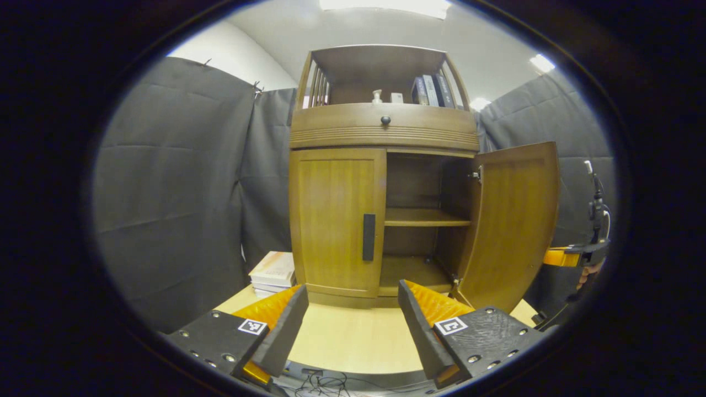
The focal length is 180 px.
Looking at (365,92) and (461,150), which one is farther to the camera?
(365,92)

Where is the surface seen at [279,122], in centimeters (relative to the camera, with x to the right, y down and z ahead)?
(-21.1, -25.6, 42.6)

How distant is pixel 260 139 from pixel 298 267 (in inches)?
15.99

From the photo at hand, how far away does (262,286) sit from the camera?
0.25 metres

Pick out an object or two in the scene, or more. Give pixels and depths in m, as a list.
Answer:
- black handle [368,237]: 0.206 m
- top shelf [357,87]: 0.326 m
- wooden shoe cabinet [383,128]: 0.187 m

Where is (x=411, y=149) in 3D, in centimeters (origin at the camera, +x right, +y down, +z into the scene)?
(6.8, -6.7, 18.8)

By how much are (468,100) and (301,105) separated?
0.793 feet

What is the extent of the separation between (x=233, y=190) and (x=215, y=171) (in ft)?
0.28

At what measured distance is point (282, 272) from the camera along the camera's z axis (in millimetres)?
270

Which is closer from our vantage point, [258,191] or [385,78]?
[385,78]

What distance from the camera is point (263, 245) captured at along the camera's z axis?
0.45 meters

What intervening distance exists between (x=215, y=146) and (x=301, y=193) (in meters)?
0.34

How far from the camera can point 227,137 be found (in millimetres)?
354

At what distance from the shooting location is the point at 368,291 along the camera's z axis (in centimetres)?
22.4

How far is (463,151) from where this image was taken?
0.592ft

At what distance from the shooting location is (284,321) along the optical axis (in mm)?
70

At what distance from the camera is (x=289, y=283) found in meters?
0.25

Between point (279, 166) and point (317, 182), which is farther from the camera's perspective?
point (279, 166)
